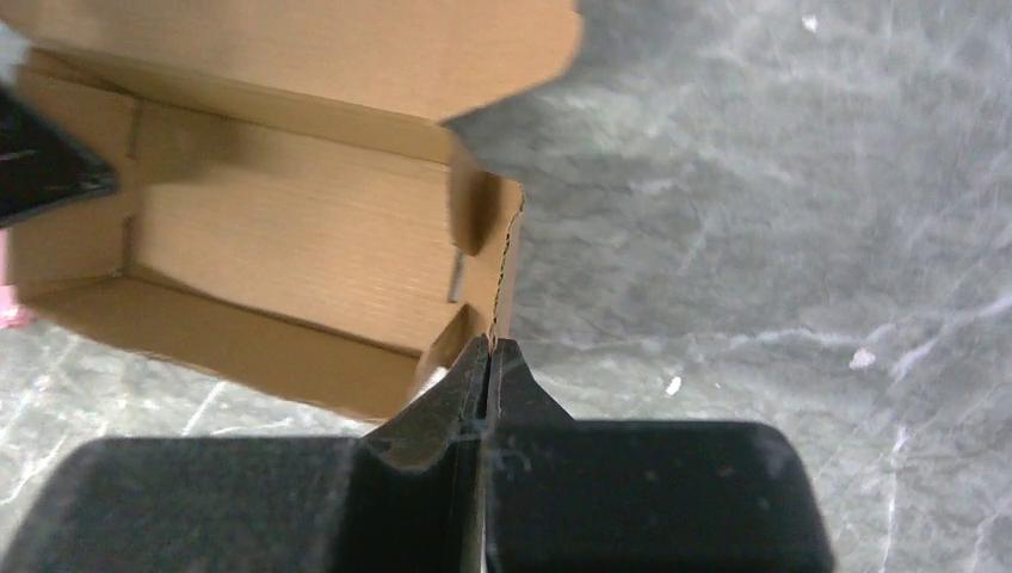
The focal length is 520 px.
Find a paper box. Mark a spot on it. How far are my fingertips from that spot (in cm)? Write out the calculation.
Where the fingertips would meet: at (495, 349), depth ≈ 14.9 cm
Paper box: at (292, 259), depth ≈ 24.4 cm
Forward = object depth − fingertip depth = 24.4 − 14.9 = 9.5 cm
Right of the fingertips ≈ -9.9 cm
Down from the fingertips ≈ -3.0 cm
Distance = √(forward² + right² + down²) = √(9.5² + (-9.9)² + (-3.0)²) = 14.0 cm
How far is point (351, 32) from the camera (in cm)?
17.0
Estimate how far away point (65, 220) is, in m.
0.225
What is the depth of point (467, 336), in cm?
23.2
